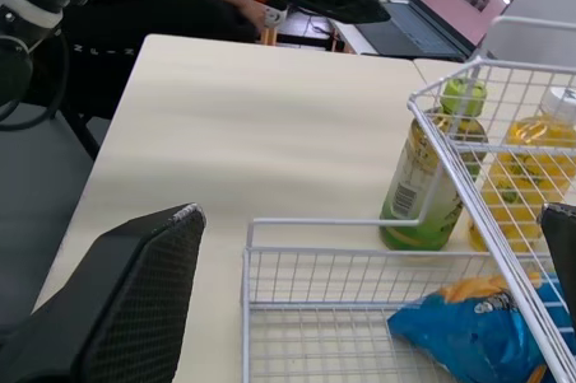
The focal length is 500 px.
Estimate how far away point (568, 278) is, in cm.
9.4
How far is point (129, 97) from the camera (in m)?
0.587
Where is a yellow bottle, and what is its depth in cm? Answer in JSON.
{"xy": [523, 182], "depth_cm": 40.1}
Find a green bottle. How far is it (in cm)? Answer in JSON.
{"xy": [418, 163], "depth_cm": 40.0}
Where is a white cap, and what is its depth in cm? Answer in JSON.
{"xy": [566, 103], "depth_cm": 37.5}
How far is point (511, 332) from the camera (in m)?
0.276
